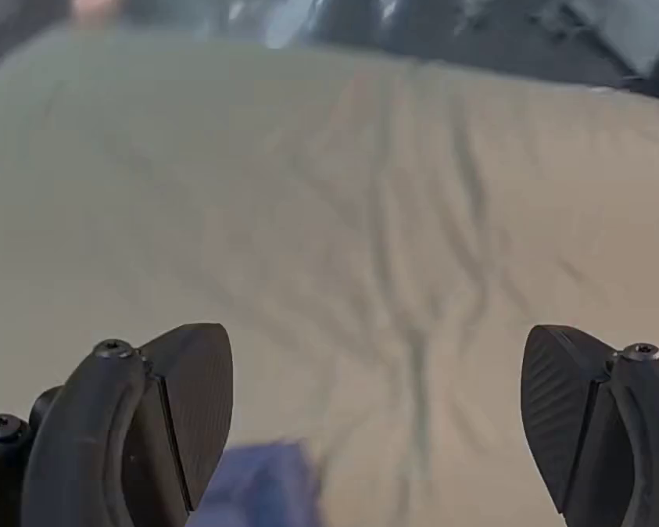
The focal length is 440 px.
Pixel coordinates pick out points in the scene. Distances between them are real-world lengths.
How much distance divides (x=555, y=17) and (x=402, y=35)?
1900 mm

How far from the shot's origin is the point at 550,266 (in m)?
0.622

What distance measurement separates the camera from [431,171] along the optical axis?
74.4 centimetres

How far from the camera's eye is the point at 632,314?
564 millimetres

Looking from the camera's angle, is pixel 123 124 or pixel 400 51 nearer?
pixel 123 124

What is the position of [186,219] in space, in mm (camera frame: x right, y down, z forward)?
(-203, -55, 616)

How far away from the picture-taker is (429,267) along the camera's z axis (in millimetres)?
603

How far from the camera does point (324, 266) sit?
58.9 centimetres

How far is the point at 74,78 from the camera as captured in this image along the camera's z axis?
0.832m

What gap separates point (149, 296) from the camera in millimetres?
528

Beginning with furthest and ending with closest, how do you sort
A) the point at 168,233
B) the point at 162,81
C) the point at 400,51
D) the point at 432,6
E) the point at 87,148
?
the point at 432,6, the point at 400,51, the point at 162,81, the point at 87,148, the point at 168,233

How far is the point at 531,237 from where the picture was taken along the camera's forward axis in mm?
660

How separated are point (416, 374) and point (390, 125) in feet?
1.698

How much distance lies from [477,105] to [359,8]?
2.291 meters

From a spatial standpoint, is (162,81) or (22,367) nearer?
(22,367)

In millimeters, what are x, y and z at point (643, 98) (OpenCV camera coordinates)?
(984, -459, 1086)

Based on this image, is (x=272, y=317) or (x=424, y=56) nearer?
(x=272, y=317)

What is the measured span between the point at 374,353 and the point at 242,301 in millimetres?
166

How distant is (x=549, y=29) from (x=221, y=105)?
10.967ft

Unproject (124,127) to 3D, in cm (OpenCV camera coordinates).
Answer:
(-37.8, -22.4, 73.5)

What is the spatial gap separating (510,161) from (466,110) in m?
0.192

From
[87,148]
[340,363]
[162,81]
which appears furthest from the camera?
[162,81]

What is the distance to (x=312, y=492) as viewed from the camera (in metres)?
0.406
